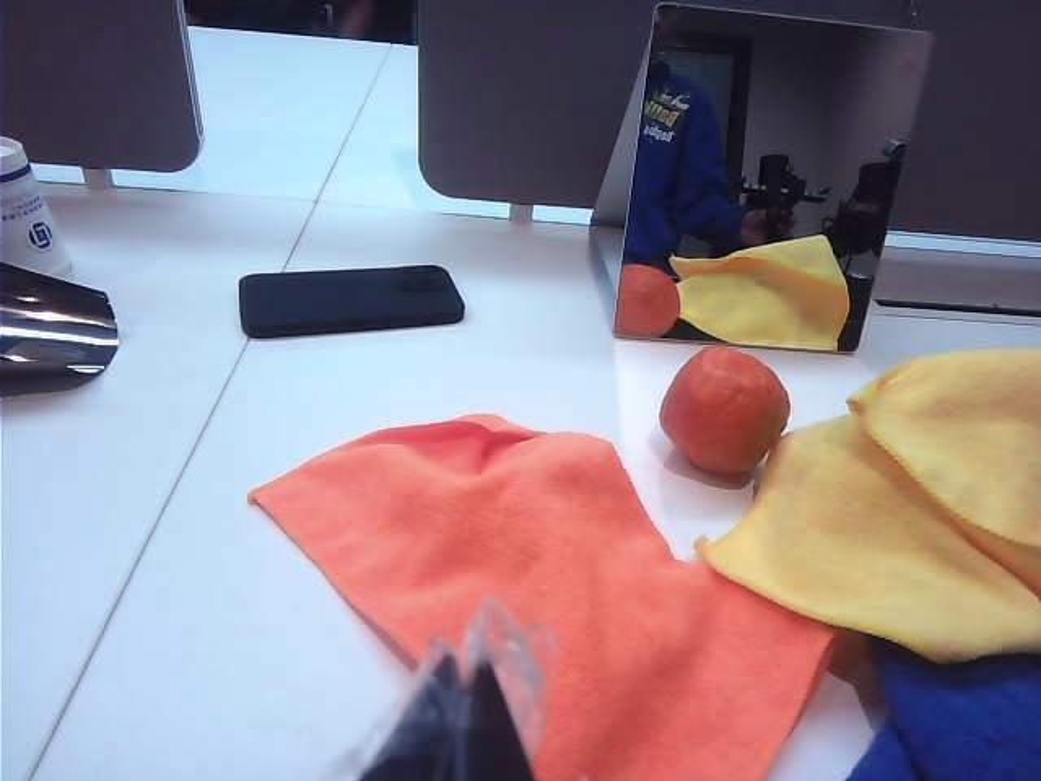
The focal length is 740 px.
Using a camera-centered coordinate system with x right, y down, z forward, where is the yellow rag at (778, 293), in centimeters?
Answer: (18.7, -7.6, 56.7)
